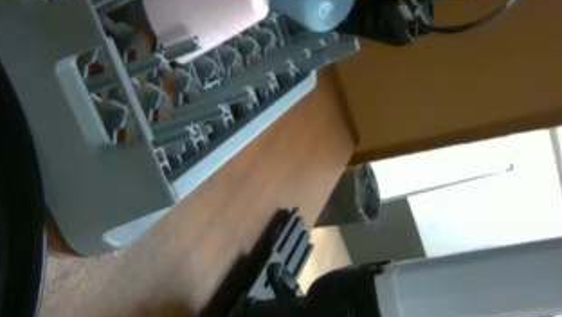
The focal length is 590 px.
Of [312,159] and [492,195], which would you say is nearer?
[312,159]

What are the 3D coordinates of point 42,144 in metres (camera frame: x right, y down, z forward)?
(-0.160, -0.009, 0.389)

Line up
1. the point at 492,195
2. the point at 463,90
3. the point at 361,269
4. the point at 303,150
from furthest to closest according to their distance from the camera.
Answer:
the point at 492,195 > the point at 463,90 > the point at 303,150 > the point at 361,269

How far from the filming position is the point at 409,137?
994mm

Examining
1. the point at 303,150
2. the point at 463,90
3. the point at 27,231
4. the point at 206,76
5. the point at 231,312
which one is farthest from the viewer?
the point at 463,90

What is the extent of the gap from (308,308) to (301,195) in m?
0.29

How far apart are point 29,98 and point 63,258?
0.383ft

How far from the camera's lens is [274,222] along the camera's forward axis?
27.71 inches

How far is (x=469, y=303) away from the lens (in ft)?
1.48

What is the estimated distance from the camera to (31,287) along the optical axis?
36.2 cm

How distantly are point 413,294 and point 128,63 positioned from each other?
297 millimetres

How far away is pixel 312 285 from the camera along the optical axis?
514 mm

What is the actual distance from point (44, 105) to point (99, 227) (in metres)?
0.09

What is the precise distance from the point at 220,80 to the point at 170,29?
161 mm

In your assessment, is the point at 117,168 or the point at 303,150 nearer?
the point at 117,168

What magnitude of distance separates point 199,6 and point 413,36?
0.19m

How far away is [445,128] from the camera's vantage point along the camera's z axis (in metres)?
0.96

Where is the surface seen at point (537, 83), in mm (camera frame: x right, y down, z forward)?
(373, -107, 876)

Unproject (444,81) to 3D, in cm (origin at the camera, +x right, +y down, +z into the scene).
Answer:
(25.2, -11.7, 93.4)

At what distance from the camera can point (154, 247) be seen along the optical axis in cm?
50.4

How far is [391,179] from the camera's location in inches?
121.34

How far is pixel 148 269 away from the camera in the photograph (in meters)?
0.49

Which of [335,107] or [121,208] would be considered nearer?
[121,208]
